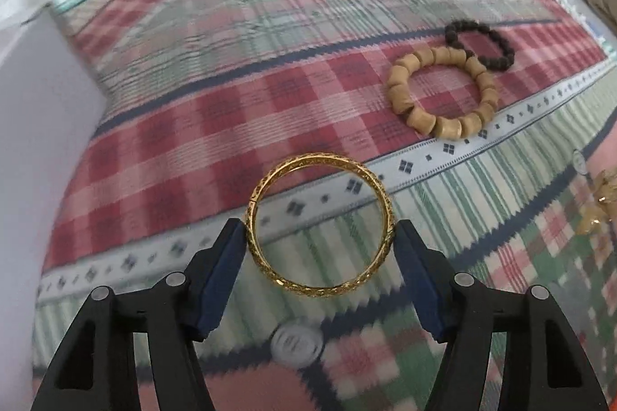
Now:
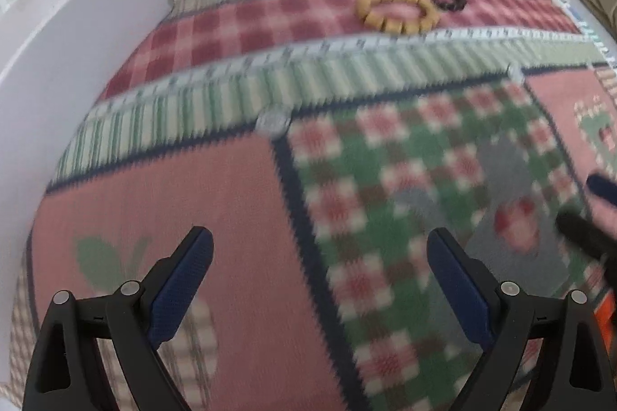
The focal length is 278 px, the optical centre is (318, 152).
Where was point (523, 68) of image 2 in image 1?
[584, 147]
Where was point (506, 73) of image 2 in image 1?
[572, 166]
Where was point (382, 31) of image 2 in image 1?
[433, 137]
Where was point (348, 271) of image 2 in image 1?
out of view
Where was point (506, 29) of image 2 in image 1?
[559, 88]
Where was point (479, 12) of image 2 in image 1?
[528, 65]
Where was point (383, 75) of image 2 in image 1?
[444, 231]
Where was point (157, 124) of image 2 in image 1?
hidden
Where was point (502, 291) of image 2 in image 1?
on the gripper
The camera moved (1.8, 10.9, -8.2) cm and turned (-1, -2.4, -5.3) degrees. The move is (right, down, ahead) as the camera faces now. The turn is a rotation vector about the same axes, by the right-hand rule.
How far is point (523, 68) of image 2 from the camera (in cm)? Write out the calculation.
In image 1: (584, 147)
Lens distortion: too large to triangulate
Estimated depth: about 23.5 cm
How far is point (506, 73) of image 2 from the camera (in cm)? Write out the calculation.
In image 1: (572, 166)
Lens distortion: too large to triangulate
Estimated depth: about 22.7 cm
